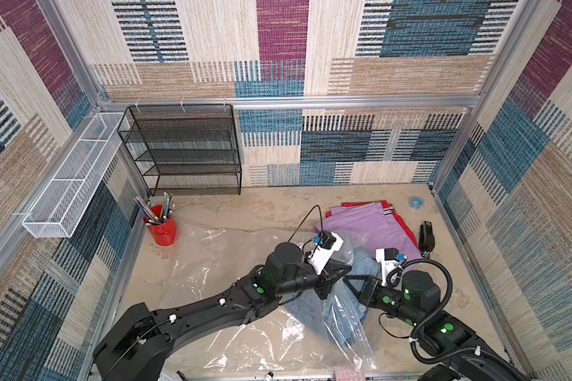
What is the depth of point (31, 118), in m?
0.699
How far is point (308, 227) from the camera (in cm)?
110.5
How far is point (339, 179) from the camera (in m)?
1.249
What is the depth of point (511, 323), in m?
0.886
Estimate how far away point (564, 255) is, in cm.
70.7
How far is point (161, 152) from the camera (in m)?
1.124
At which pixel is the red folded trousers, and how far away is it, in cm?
(386, 206), 110.5 cm
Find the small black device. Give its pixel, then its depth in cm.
(426, 244), 100.1 cm
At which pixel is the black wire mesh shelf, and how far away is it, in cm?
(183, 149), 111.8 cm
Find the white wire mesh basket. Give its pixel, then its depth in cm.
(60, 206), 72.5 cm
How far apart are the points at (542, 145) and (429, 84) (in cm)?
35.4
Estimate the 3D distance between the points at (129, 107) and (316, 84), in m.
0.580
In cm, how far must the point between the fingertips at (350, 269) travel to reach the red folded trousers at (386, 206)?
46.5
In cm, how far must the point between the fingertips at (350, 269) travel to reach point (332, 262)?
6.3
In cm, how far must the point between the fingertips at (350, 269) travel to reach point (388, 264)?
8.7
